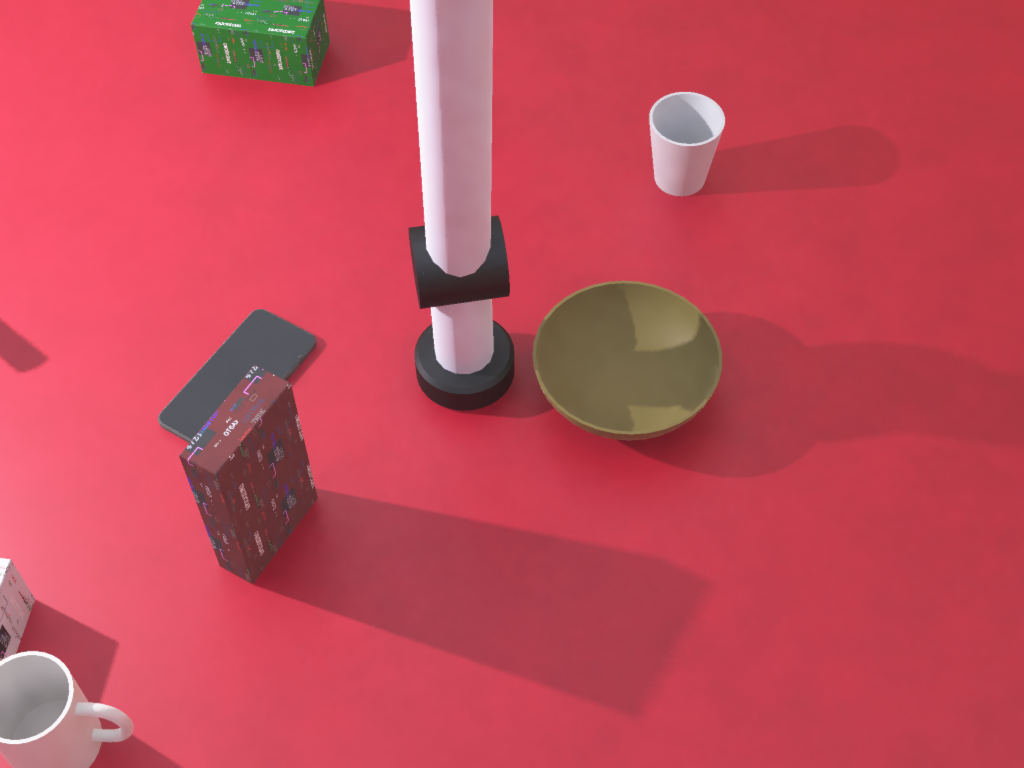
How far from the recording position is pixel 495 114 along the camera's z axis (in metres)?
1.57

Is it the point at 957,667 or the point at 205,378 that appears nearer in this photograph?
the point at 957,667

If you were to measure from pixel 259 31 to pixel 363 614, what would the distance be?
661 millimetres

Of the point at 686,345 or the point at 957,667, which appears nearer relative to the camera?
the point at 957,667

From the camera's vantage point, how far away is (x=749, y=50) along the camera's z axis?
5.329 feet

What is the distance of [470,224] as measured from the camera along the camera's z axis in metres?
1.15

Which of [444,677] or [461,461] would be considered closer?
[444,677]

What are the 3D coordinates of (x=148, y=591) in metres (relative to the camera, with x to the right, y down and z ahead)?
(-0.310, 0.177, 1.251)

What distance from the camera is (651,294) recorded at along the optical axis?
4.522ft

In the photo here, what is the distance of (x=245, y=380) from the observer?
3.786 ft

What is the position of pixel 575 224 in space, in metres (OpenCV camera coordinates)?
(0.064, -0.161, 1.482)

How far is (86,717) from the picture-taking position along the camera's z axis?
113.5 centimetres

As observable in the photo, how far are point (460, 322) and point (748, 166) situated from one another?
0.42 meters

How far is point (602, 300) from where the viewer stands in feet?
4.54

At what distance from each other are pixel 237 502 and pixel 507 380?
30.1 cm

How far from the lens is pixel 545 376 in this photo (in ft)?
4.40

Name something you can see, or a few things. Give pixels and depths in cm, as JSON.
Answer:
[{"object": "mug", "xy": [41, 705], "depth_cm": 118.9}, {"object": "bowl", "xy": [627, 359], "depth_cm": 138.0}]

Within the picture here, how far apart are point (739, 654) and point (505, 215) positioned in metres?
0.52
